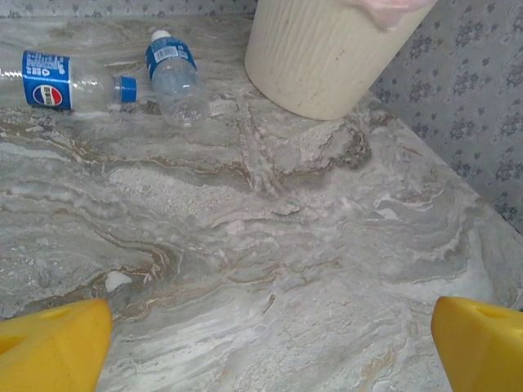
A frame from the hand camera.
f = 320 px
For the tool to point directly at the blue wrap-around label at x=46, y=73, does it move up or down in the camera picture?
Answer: up
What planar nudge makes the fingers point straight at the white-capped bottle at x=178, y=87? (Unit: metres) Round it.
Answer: 0.11 left, then 0.02 up
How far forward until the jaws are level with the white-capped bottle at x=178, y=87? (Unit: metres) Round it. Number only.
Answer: 0.34
